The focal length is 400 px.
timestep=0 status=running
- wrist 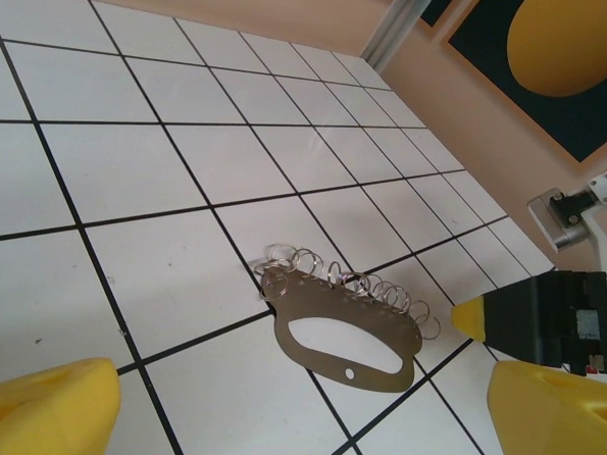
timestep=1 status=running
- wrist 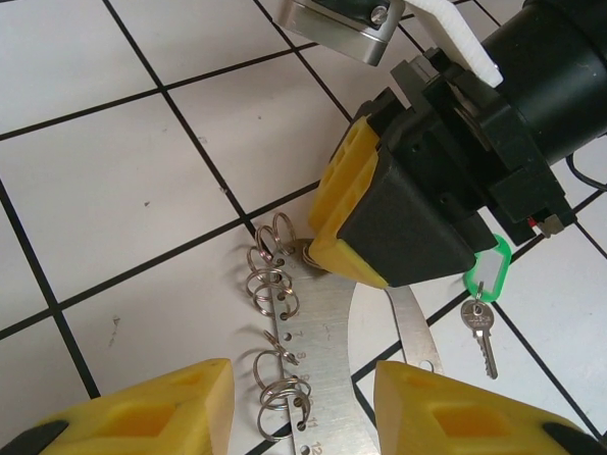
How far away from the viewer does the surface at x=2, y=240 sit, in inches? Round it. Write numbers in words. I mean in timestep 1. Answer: Seven inches
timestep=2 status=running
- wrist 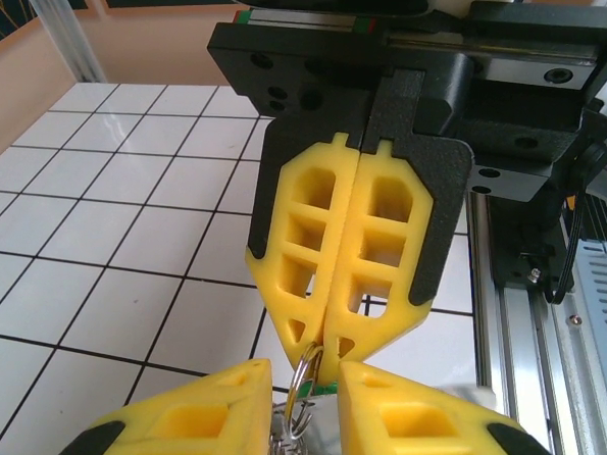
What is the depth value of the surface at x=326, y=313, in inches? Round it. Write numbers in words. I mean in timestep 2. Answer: Four inches
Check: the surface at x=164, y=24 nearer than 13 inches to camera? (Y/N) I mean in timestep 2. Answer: N
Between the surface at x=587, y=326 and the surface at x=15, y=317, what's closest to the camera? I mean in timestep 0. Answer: The surface at x=15, y=317
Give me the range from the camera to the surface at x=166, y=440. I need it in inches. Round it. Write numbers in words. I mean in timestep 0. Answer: Eight inches
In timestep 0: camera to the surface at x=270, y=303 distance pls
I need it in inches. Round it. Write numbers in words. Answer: Twelve inches
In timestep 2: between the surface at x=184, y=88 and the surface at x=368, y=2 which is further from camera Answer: The surface at x=184, y=88
